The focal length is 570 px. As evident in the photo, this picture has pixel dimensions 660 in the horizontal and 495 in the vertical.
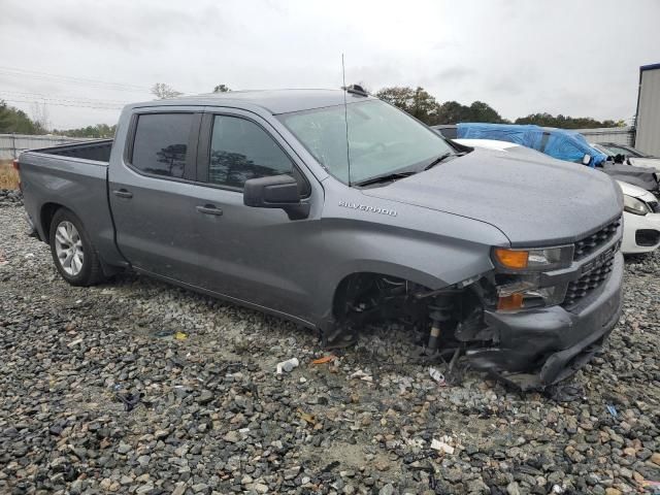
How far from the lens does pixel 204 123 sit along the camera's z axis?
13.8 feet

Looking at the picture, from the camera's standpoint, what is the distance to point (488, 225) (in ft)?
9.61

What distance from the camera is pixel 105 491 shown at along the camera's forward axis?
8.91ft

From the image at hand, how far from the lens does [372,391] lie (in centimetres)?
350

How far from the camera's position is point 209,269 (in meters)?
4.23

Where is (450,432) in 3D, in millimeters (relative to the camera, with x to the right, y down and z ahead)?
(650, 1001, 3068)

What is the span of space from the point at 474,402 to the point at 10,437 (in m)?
2.63

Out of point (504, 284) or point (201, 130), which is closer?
point (504, 284)

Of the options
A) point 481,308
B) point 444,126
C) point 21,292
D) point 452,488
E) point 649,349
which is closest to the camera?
point 452,488

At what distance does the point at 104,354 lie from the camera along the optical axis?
4.16 meters

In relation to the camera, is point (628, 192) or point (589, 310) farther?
point (628, 192)

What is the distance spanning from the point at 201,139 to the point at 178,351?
5.15 ft

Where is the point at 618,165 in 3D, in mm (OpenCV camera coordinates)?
(4416, -1256, 8695)

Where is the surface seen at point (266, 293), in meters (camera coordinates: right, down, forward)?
(-0.44, 0.32, 3.95)

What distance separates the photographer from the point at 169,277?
15.3ft

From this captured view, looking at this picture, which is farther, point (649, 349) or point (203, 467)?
point (649, 349)

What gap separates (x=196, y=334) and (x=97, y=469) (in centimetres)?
168

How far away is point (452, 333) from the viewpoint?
11.8 ft

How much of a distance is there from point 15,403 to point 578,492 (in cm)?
323

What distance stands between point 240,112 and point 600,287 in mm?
2606

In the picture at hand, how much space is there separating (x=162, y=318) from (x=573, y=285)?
10.8 feet

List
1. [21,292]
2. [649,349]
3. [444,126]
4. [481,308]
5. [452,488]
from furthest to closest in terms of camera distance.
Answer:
1. [444,126]
2. [21,292]
3. [649,349]
4. [481,308]
5. [452,488]

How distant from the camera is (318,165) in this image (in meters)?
3.59
